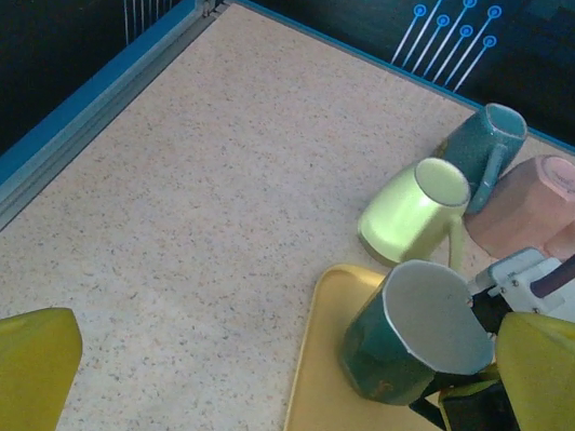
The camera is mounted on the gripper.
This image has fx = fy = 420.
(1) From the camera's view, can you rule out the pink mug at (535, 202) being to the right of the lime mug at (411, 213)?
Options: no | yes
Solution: no
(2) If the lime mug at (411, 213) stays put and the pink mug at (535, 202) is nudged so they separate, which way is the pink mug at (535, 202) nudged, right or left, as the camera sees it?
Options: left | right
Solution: right
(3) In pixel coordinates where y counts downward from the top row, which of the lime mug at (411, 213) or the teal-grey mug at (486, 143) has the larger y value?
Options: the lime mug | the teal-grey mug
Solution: the lime mug
